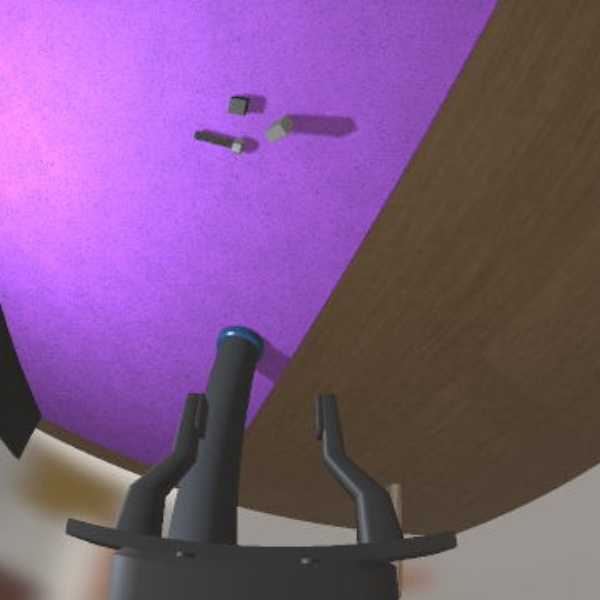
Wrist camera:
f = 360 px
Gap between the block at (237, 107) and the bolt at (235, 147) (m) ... 0.03
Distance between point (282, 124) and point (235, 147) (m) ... 0.08
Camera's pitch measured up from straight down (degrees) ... 40
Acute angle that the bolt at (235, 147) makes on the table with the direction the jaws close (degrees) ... 18
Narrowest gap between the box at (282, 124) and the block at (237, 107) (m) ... 0.03
